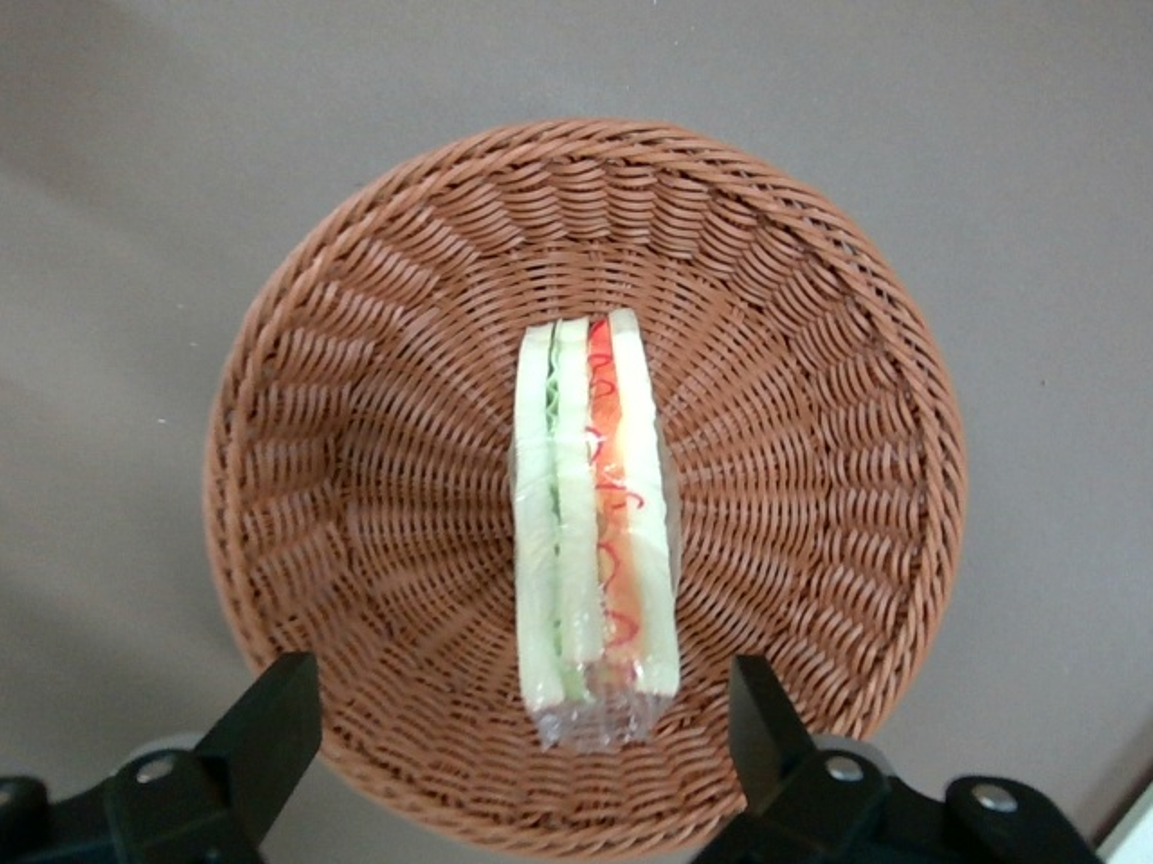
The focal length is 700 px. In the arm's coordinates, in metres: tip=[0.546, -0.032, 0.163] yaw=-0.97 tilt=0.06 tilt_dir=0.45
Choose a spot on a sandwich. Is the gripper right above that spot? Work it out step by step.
Sandwich: at (591, 531)
Going straight down, the gripper lands at: (539, 593)
Offset right in the picture ≈ 0.017 m
Offset up in the picture ≈ 0.018 m
Picture right, in the arm's axes = (cos(yaw), sin(yaw)) = (cos(-0.97), sin(-0.97)) = (0.565, -0.825)
Picture up, in the arm's axes = (-sin(yaw), cos(yaw)) = (0.825, 0.565)
Move = offset right * picture right + offset up * picture up = 0.017 * (0.565, -0.825) + 0.018 * (0.825, 0.565) = (0.024, -0.004) m
Goal = tip + move = (0.546, -0.032) + (0.024, -0.004) = (0.570, -0.036) m
Distance to move = sqrt(0.024^2 + (-0.004)^2) = 0.024 m
Lined up (within 0.02 m)? 0.024 >= 0.02, so no
